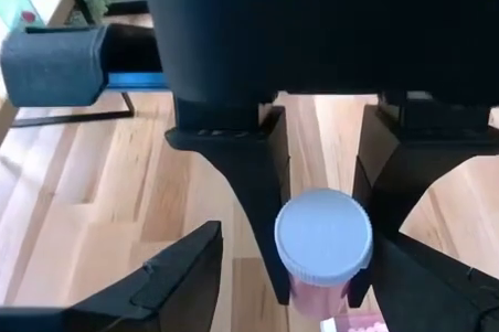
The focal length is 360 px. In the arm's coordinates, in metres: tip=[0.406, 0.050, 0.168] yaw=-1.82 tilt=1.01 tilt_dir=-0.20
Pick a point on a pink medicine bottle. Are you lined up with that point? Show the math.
Pink medicine bottle: at (324, 256)
Spot straight below the gripper: (301, 239)
Gap right in the image: about 0.005 m
Gap up in the image: about -0.012 m
Image right, in the arm's axes = (cos(yaw), sin(yaw)) = (cos(-1.82), sin(-1.82)) = (-0.247, -0.969)
Image up, in the arm's axes = (-sin(yaw), cos(yaw)) = (0.969, -0.247)
Move = gap right * image right + gap up * image up = 0.005 * (-0.247, -0.969) + (-0.012) * (0.969, -0.247) = (-0.013, -0.002) m
Target = tip + move = (0.406, 0.050) + (-0.013, -0.002) = (0.393, 0.048) m
Distance to move = sqrt((-0.013)^2 + (-0.002)^2) = 0.013 m
Lined up (within 0.02 m)? 0.013 < 0.02, so yes
